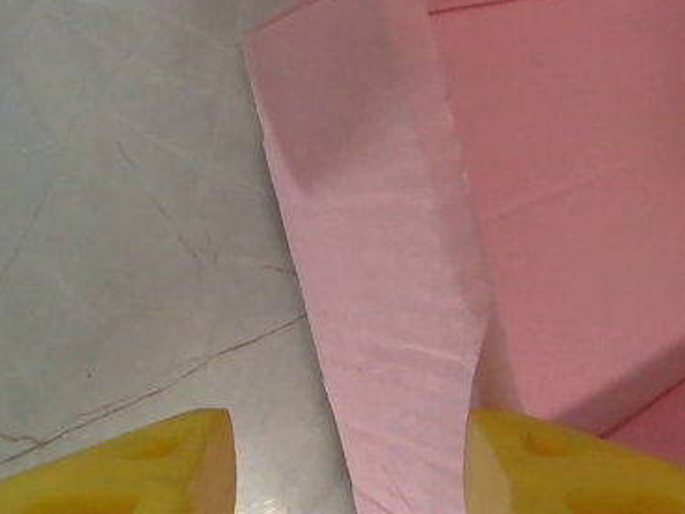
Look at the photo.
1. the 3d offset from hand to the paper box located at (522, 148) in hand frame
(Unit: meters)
right by 0.036; up by 0.011; forward by 0.070
